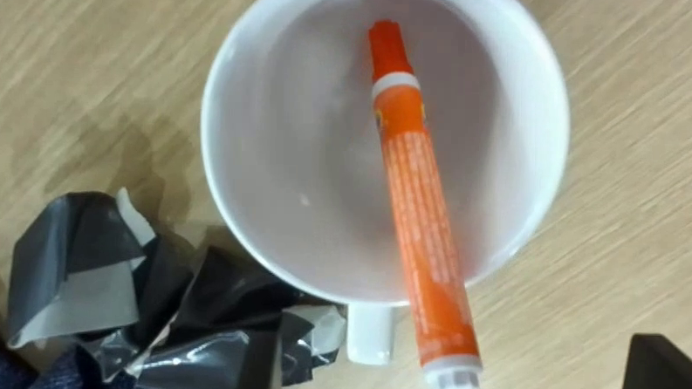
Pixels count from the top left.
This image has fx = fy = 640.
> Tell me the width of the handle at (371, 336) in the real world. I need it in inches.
0.5 in
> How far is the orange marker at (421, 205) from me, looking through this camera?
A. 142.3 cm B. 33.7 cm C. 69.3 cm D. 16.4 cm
D
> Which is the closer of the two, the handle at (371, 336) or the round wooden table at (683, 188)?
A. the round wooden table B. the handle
B
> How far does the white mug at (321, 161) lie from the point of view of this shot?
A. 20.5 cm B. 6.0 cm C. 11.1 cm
A
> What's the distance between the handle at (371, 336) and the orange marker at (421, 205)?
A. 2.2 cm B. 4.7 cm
B
